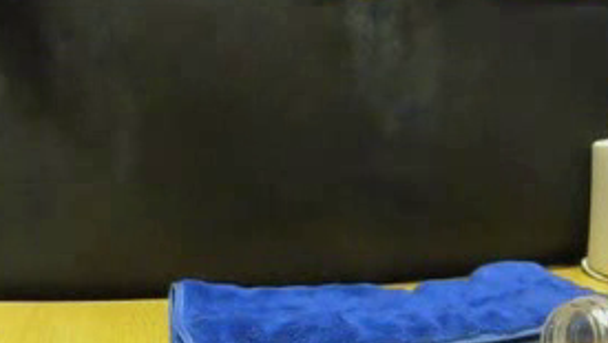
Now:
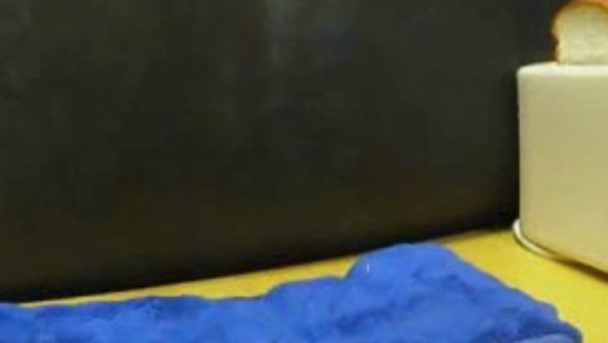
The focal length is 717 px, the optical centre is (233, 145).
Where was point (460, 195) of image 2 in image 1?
[542, 236]
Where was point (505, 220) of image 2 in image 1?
[574, 257]
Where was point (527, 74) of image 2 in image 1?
[599, 145]
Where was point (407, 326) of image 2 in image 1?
[520, 301]
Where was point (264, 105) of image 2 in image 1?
[413, 156]
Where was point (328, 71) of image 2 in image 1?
[459, 135]
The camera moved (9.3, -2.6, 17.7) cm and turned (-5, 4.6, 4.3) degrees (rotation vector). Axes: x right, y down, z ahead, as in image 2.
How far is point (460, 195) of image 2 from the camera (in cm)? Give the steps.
Same point in image 1: (542, 236)
Lens distortion: too large to triangulate
Estimated depth ≈ 54.7 cm
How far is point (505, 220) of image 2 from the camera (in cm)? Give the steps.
Same point in image 1: (574, 257)
Lens distortion: too large to triangulate
Estimated depth ≈ 57.1 cm
